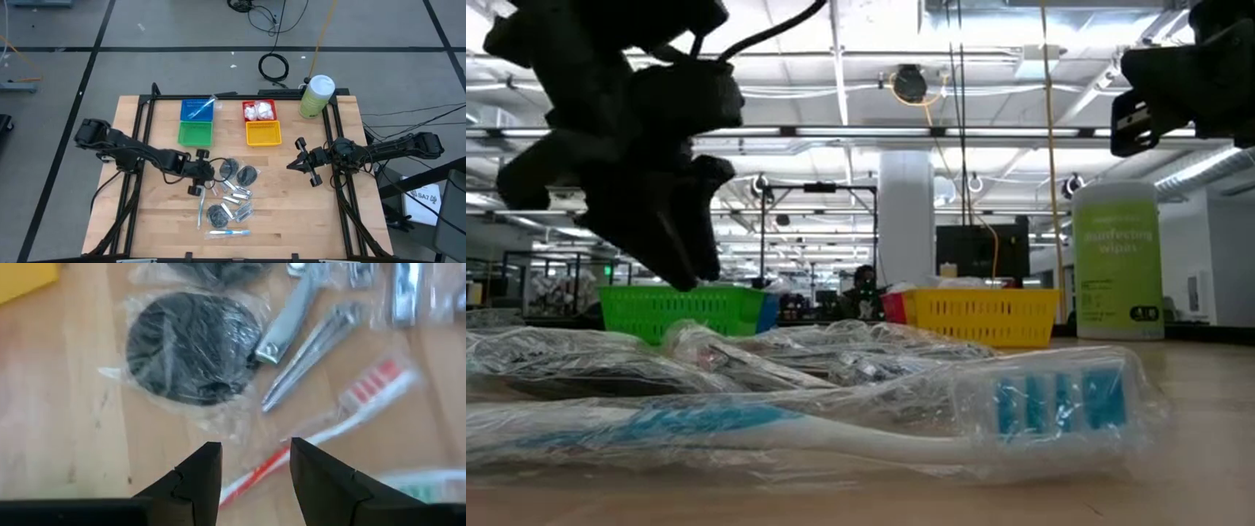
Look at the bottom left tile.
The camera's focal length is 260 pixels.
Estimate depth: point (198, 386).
6.9 inches
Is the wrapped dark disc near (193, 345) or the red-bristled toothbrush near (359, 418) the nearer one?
the red-bristled toothbrush
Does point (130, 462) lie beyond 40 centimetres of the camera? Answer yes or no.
no
